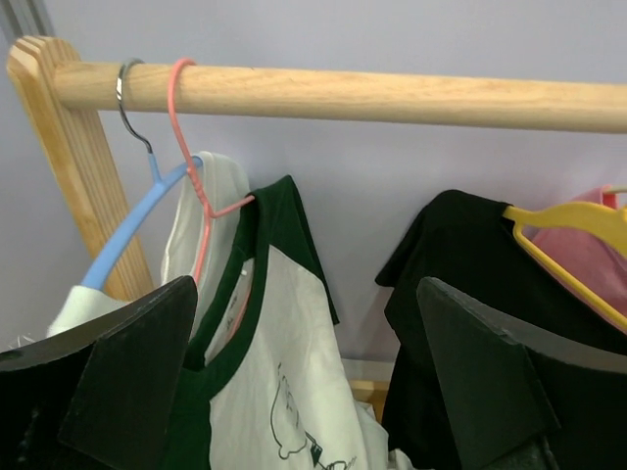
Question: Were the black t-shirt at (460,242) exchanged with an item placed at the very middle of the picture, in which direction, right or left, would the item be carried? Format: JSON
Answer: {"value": "right"}

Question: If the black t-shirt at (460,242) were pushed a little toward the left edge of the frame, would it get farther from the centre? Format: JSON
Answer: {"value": "no"}

